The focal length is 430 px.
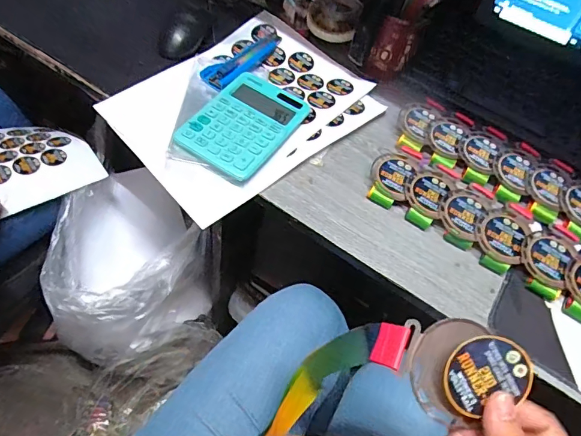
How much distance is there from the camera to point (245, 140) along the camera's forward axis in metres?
0.489

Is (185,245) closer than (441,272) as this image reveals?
No

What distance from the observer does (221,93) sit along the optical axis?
530 millimetres

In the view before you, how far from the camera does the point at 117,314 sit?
0.608m

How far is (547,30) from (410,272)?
0.377 m

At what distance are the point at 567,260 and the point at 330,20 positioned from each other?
0.444 m

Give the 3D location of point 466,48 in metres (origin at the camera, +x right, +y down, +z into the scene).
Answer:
(0.238, -0.230, 0.593)

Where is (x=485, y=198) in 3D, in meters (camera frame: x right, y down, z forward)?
(0.218, -0.022, 0.489)

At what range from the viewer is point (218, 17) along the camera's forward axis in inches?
24.63

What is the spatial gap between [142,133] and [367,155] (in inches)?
10.64

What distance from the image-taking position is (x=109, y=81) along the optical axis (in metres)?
0.570

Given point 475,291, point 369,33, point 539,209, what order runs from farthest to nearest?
point 369,33
point 539,209
point 475,291

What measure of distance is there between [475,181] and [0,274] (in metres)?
0.661

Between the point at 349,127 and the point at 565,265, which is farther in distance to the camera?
the point at 349,127

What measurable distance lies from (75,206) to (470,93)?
1.946ft

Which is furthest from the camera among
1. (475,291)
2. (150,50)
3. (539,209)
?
(150,50)

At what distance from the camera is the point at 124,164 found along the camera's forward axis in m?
0.732

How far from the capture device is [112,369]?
27.72 inches

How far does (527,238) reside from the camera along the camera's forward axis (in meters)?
0.465

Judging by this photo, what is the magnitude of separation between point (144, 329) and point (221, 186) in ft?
1.140

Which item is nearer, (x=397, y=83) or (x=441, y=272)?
(x=441, y=272)

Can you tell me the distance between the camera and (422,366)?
0.260 metres

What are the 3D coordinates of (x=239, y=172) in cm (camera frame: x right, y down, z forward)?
(-5.5, -4.9, 46.1)
